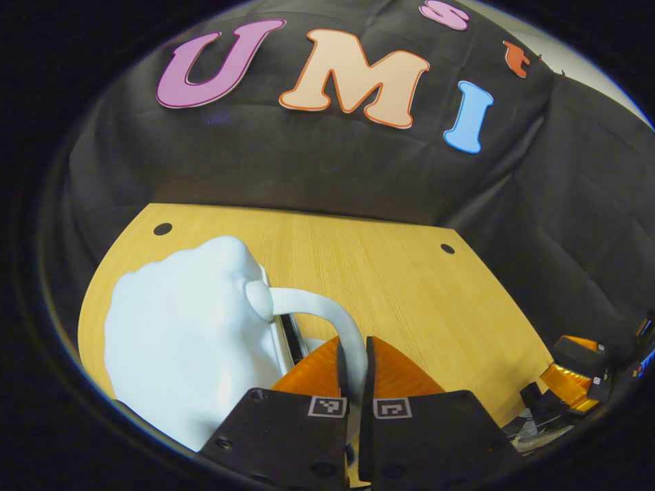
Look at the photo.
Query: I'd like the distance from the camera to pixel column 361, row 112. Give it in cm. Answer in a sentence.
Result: The distance between the lens and pixel column 361, row 112 is 44.7 cm.
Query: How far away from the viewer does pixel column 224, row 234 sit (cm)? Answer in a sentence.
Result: Relative to the camera, pixel column 224, row 234 sits at a depth of 51.2 cm.
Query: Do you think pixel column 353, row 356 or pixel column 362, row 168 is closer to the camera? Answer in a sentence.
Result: Of pixel column 353, row 356 and pixel column 362, row 168, the camera is closer to pixel column 353, row 356.
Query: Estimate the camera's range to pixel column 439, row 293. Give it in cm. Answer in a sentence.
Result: Pixel column 439, row 293 is at a depth of 48.3 cm.
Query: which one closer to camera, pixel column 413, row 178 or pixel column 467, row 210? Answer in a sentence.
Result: Of pixel column 467, row 210 and pixel column 413, row 178, the one nearer the lens is pixel column 413, row 178.
